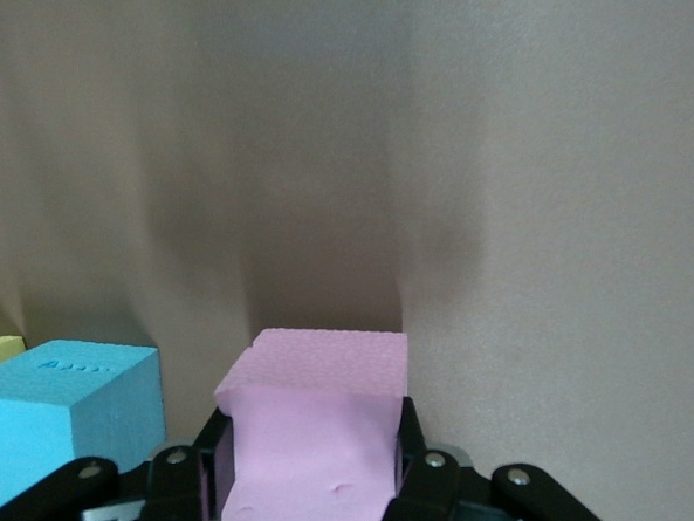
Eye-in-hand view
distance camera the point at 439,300 Its depth is about 0.193 m.
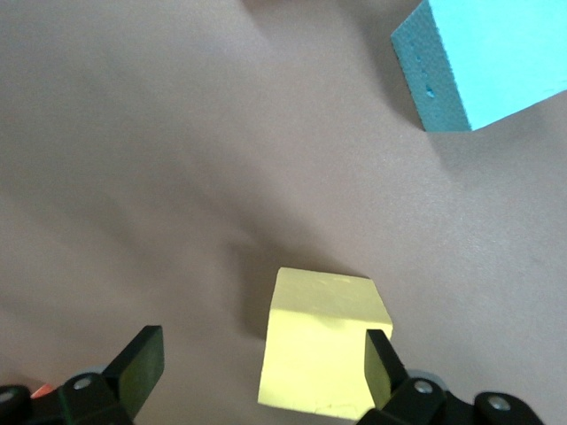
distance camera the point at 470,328 Its depth is about 0.232 m.
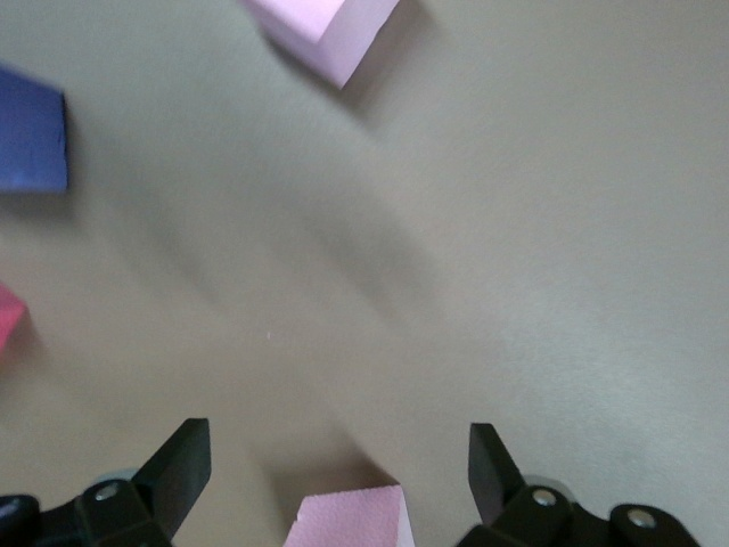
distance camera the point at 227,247 Its depth is about 0.251 m.
